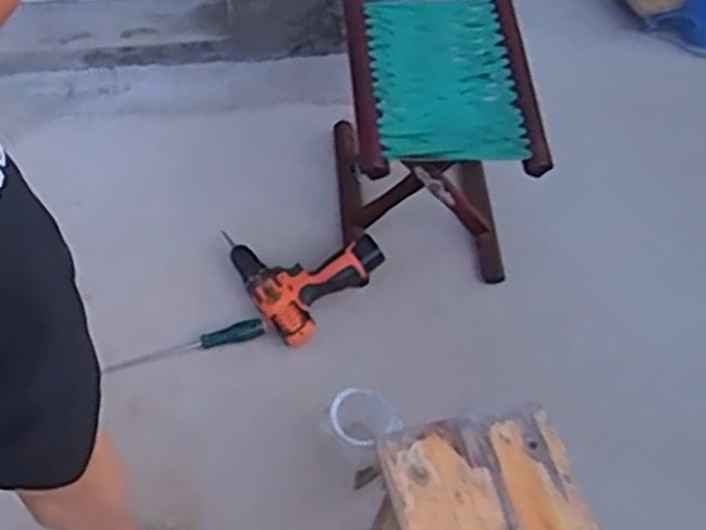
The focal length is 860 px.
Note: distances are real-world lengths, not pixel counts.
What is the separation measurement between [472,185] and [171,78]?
1.625 ft

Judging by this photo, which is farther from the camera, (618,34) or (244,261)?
(618,34)

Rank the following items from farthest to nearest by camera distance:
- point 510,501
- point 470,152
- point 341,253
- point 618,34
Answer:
point 618,34 > point 341,253 > point 470,152 > point 510,501

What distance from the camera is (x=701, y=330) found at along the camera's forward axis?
1.28 m

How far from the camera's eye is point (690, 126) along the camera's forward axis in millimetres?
1400

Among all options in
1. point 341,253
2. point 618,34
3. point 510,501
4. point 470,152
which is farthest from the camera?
point 618,34

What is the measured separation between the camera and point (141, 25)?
1317mm

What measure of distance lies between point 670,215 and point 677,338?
7.75 inches

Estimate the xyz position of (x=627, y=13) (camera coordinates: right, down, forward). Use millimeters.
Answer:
(433, -404, 1410)

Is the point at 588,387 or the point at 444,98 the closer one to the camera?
the point at 444,98

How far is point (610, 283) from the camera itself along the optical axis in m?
1.32

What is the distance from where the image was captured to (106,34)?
51.93 inches

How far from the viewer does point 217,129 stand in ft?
4.38

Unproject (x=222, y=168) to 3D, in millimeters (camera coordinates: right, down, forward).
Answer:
(-202, -148, 1297)

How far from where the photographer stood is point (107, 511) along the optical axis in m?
0.83

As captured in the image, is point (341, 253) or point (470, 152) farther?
point (341, 253)

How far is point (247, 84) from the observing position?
1344 mm

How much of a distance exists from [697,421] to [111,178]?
896 millimetres

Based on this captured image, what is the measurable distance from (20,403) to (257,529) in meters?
0.60

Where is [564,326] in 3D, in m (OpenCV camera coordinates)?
(0.298, 0.087, 1.279)

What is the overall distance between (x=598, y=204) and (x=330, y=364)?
50.1cm

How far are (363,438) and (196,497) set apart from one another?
24.2cm

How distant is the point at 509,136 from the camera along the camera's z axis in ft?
3.44
